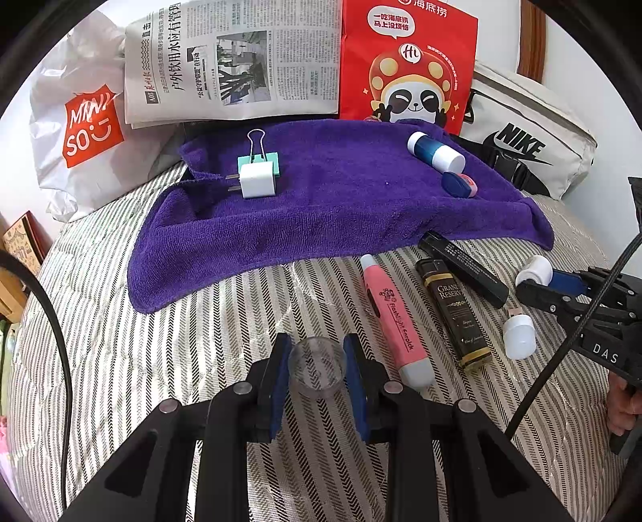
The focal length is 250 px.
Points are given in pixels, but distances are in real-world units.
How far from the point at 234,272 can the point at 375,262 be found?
92 mm

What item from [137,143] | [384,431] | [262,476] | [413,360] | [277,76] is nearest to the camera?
[384,431]

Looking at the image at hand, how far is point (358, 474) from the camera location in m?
0.084

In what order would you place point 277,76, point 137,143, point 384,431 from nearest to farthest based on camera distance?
1. point 384,431
2. point 137,143
3. point 277,76

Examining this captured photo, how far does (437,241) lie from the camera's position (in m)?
0.164

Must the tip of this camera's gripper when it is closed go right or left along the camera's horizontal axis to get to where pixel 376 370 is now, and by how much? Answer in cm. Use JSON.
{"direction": "right", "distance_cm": 2.3}

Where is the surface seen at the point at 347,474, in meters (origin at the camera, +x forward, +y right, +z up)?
(0.084, 0.014, -0.088)

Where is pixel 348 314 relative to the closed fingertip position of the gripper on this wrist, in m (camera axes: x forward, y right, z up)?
(0.009, 0.018, 0.014)

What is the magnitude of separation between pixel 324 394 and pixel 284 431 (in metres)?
0.027

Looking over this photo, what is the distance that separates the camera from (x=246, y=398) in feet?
0.230

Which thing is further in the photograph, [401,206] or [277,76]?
[277,76]

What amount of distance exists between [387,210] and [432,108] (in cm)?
29.5

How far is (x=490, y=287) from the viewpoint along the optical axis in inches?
5.54

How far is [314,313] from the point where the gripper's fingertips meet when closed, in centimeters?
1.7

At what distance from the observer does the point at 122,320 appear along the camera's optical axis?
130mm

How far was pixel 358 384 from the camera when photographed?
0.263 ft

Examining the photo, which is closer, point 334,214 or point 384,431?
point 384,431

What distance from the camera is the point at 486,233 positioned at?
183mm

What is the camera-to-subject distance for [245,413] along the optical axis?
0.067 m

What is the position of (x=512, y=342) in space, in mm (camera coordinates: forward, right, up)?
(112, 120, -40)

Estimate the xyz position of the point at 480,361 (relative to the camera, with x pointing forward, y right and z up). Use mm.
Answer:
(110, 91, -47)

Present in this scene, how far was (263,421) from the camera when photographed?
0.209 ft

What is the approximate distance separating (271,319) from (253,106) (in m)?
0.246

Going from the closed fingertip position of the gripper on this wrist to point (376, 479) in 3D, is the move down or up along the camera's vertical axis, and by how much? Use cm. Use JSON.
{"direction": "down", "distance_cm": 5.7}

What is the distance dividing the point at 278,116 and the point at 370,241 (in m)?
0.219

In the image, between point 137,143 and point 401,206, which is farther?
point 137,143

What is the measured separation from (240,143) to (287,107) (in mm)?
74
